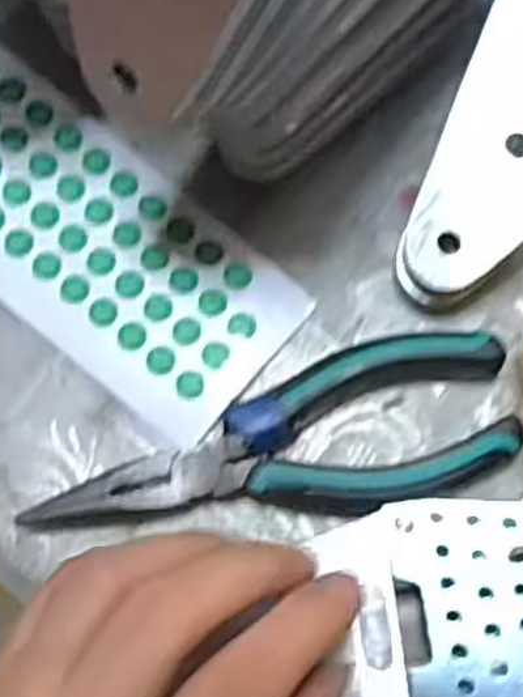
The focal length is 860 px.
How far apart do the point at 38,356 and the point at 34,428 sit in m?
0.02

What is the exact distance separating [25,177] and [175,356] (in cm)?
8.4

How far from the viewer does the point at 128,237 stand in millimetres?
306

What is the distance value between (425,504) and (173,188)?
0.463 ft

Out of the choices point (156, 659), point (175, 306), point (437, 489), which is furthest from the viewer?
point (175, 306)

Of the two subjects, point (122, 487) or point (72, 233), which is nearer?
point (122, 487)

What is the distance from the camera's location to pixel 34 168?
31.2 cm

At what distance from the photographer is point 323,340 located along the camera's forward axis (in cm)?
29.6

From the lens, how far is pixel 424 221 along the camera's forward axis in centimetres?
27.7

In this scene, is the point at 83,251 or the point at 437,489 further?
the point at 83,251

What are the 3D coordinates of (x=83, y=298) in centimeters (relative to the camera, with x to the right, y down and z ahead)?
(-6.0, -1.6, 29.8)

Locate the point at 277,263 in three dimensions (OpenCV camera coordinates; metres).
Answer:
(0.006, -0.029, 0.301)

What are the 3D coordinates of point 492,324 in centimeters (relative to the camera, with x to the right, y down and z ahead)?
(8.0, -0.8, 29.6)

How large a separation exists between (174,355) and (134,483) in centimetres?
4.6

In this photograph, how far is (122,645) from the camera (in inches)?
7.14

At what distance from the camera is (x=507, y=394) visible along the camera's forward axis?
11.40 inches

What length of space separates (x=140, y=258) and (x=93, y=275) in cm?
1.7

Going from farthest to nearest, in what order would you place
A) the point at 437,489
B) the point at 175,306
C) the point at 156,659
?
the point at 175,306 → the point at 437,489 → the point at 156,659

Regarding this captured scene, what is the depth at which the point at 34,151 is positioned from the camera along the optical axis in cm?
31.4

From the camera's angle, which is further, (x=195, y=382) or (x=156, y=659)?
(x=195, y=382)

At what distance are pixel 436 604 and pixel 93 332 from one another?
143mm

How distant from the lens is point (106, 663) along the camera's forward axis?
0.597 feet

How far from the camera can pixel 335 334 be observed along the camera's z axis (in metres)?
0.30
